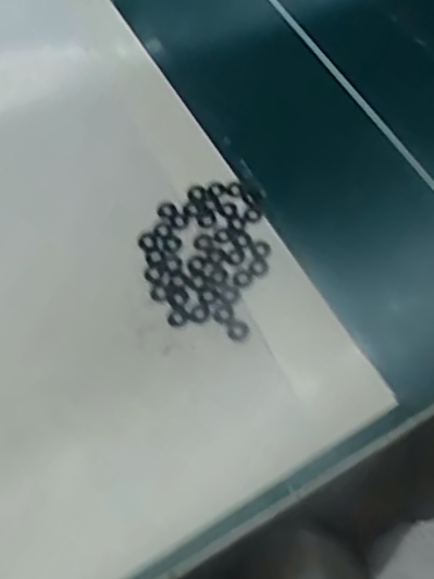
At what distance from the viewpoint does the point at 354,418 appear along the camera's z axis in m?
0.318

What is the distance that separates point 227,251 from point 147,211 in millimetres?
52

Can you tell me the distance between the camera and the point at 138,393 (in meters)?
0.325

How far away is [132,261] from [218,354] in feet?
0.224

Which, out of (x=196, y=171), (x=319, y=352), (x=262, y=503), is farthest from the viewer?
(x=196, y=171)

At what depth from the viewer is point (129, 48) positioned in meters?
0.430

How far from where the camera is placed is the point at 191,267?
353 mm

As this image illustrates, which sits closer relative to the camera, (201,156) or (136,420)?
(136,420)

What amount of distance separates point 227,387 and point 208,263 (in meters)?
0.065

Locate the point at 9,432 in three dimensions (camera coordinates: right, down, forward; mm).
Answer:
(-91, 62, 320)

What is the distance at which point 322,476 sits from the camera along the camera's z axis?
1.010ft

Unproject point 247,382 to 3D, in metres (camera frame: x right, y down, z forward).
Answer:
(0.015, 0.044, 0.329)

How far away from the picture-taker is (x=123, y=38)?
0.433 m

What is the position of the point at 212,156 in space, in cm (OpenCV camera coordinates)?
(-0.2, -7.6, 38.4)

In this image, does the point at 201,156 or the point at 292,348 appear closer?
the point at 292,348

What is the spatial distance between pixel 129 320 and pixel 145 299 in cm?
1.3

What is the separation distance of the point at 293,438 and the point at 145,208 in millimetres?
146

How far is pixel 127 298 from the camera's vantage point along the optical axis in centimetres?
34.7

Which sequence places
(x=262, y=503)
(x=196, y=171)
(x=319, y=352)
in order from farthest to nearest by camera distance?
(x=196, y=171)
(x=319, y=352)
(x=262, y=503)

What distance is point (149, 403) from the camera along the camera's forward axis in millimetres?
324

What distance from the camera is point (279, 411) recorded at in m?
0.324

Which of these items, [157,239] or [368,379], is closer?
[368,379]

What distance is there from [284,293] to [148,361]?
7.4 centimetres
